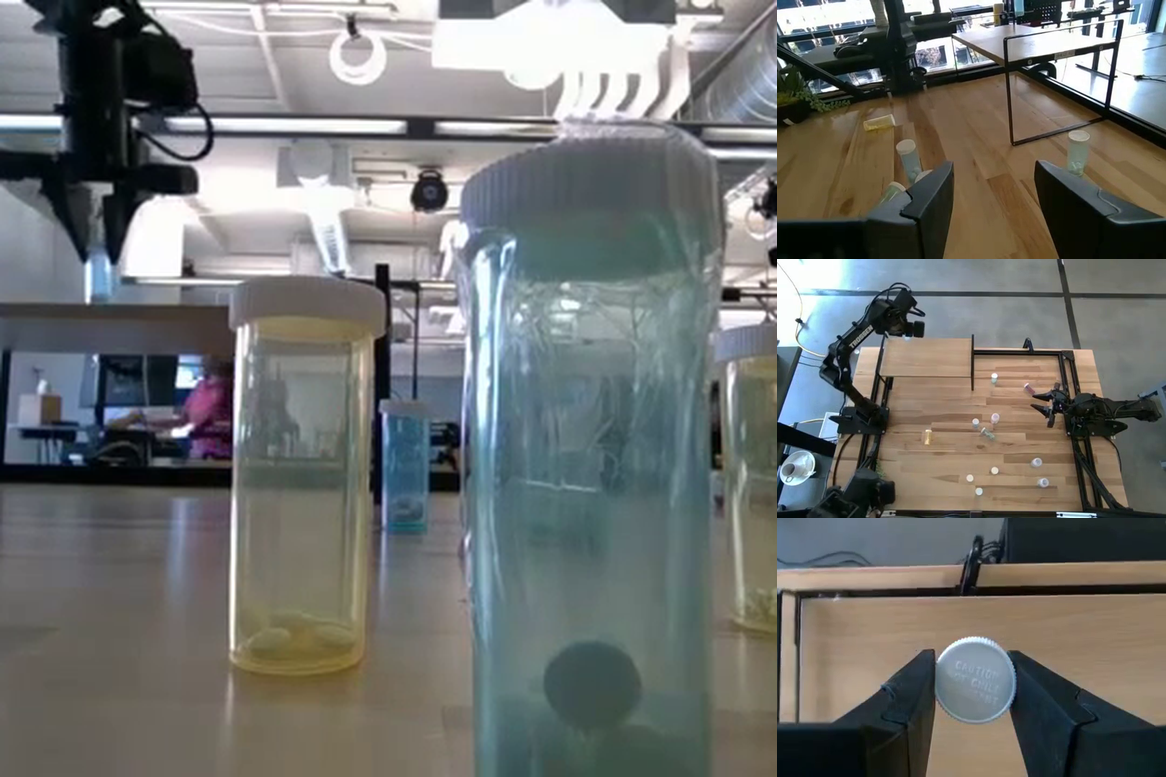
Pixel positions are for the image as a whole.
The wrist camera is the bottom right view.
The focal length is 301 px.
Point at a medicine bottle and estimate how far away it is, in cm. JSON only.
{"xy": [973, 680], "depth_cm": 9.5}
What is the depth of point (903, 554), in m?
1.162
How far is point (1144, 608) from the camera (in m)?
0.178
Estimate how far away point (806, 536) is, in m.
1.207
